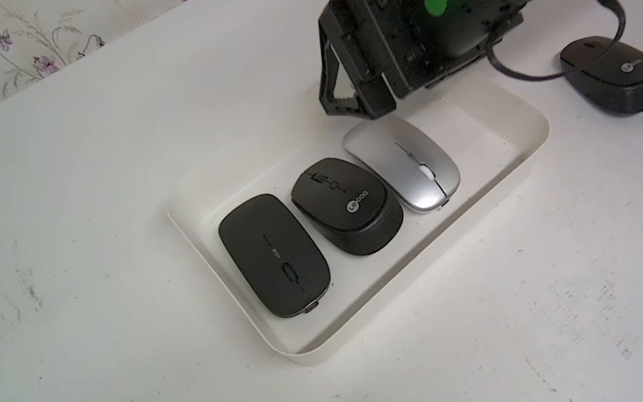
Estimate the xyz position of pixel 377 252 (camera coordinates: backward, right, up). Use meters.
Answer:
(-0.355, 0.047, -0.040)

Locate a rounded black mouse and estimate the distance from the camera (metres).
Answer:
(346, 206), 0.352 metres

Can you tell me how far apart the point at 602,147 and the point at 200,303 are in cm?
35.7

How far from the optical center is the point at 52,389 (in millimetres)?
349

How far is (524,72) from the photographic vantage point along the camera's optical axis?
43.9cm

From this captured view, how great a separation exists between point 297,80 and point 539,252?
0.30 m

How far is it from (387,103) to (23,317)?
0.33 m

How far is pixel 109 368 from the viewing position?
349 mm

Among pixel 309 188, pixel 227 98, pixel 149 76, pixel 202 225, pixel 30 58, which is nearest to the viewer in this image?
pixel 309 188

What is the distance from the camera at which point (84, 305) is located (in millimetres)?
388

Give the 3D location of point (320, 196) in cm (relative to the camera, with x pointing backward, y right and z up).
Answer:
(-36.8, 0.2, 0.1)

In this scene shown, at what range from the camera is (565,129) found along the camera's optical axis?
1.273ft

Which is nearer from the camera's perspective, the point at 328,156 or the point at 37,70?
the point at 328,156

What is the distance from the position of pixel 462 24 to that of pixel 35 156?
0.44m

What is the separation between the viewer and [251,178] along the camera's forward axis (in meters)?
0.42

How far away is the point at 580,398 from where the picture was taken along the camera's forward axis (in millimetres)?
259

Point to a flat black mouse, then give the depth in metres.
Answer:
(275, 256), 0.346 metres

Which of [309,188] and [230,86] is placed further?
[230,86]

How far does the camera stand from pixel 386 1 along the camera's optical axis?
289mm

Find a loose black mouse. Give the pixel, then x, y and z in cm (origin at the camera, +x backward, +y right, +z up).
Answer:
(613, 74), at (-37.8, 25.5, 10.2)

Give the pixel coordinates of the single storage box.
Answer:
(366, 286)

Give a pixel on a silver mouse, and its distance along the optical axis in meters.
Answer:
(402, 165), 0.387 meters
